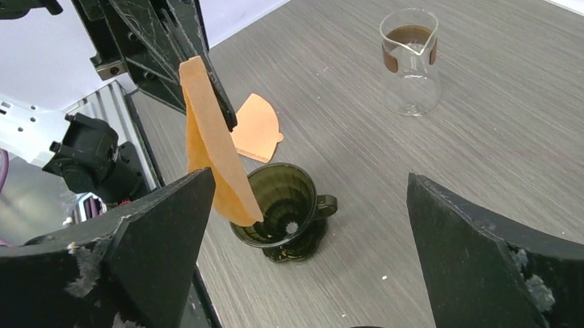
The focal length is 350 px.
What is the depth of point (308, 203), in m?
0.416
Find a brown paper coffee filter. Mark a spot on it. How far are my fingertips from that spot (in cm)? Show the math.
Where the fingertips would meet: at (308, 178), depth ≈ 14.9 cm
Brown paper coffee filter: at (212, 152), depth ≈ 15.4 cm
Ahead = object depth - fingertip depth = 15.4 - 14.9 = 0.5 cm
Right of the fingertips ≈ -4.3 cm
Down from the fingertips ≈ -1.1 cm
Distance = √(ahead² + right² + down²) = √(0.5² + (-4.3)² + (-1.1)²) = 4.5 cm
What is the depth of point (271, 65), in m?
0.670
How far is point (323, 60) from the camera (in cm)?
64.3
